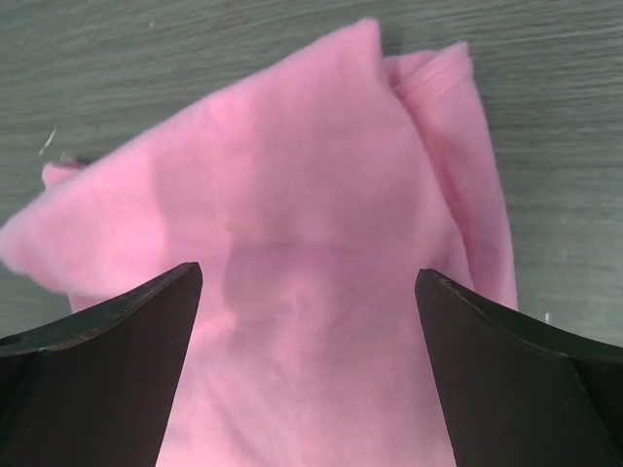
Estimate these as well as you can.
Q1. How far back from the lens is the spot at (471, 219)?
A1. 14.7 centimeters.

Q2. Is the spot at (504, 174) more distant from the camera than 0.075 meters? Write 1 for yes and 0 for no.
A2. 1

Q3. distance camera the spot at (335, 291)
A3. 16.1 centimeters.

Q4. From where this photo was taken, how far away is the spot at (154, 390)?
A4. 11.0 centimeters.

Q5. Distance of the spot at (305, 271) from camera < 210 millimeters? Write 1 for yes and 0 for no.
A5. 1

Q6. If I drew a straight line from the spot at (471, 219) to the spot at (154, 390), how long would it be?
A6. 12.4 centimeters.

